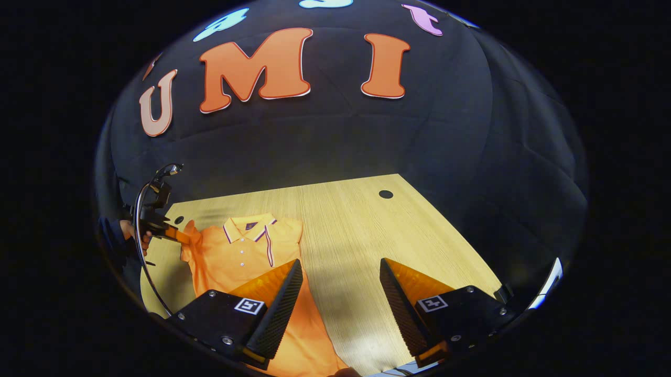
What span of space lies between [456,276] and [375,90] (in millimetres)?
622

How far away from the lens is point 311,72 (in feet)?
1.172

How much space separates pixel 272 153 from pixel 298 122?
14.6cm

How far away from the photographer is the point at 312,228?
44.5 centimetres

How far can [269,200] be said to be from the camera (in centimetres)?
56.7

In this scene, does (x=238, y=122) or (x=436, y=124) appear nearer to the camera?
(x=238, y=122)

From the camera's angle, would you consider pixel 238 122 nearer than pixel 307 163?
Yes

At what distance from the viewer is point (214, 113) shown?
36.1cm

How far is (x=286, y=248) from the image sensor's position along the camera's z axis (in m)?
0.359

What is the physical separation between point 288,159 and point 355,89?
347mm

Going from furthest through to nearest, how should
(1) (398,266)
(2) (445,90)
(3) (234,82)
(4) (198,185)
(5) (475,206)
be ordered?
1. (5) (475,206)
2. (4) (198,185)
3. (2) (445,90)
4. (3) (234,82)
5. (1) (398,266)

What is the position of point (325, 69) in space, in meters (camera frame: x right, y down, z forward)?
(-0.033, -0.400, 0.358)

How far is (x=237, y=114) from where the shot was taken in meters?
0.394

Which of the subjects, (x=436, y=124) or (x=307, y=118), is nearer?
(x=307, y=118)

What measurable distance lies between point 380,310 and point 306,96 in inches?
24.35

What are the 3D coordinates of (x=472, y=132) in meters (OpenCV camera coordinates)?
(0.622, -0.315, 0.532)

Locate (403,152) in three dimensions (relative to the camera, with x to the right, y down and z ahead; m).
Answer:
(0.268, -0.185, 0.618)

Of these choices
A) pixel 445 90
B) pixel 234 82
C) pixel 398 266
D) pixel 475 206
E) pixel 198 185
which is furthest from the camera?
pixel 475 206

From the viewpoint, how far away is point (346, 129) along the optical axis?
1.684 feet

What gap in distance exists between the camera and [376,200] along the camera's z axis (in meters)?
0.546

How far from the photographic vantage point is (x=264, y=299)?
0.078 meters

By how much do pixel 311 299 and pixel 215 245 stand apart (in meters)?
0.308

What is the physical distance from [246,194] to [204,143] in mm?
283
